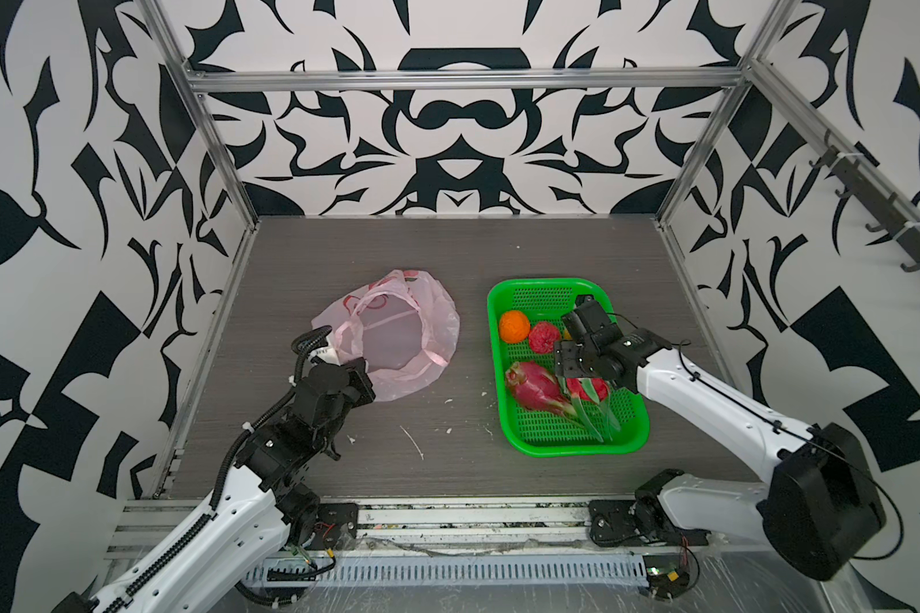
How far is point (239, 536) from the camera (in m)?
0.585
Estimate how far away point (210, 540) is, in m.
0.481
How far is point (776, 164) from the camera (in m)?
0.866
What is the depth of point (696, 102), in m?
1.023
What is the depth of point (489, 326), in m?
0.917
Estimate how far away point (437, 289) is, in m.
1.001
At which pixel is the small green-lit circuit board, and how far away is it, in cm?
(667, 577), 71.4 cm
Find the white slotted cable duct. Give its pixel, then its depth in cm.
(573, 569), 71.7 cm
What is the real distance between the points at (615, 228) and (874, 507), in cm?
87.2
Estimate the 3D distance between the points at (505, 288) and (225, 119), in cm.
77.6
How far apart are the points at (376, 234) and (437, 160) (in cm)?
29.0
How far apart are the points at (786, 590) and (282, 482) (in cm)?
80.4
